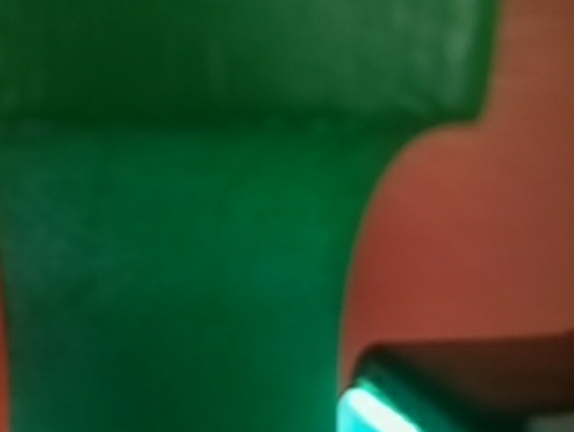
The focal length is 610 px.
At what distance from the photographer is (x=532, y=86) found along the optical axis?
113 millimetres

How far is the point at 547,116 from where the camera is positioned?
115mm

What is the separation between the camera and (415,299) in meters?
0.118

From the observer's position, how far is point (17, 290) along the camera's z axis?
0.280 ft

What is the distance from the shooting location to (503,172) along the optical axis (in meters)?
0.116

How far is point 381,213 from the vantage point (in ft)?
0.368

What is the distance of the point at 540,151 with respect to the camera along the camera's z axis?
0.382 ft

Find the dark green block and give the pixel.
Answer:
[178,235]
